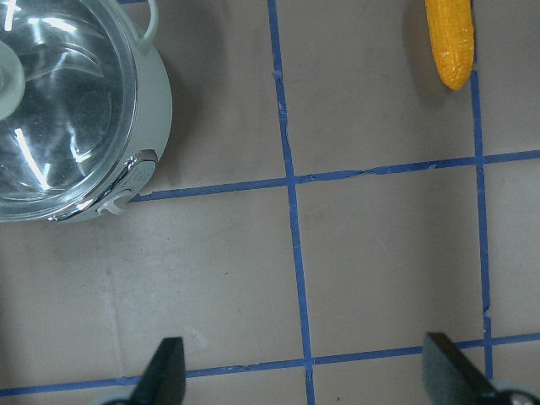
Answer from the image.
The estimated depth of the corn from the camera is 43 cm.
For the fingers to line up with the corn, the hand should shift 18 cm to the right.
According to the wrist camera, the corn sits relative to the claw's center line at 24 cm up.
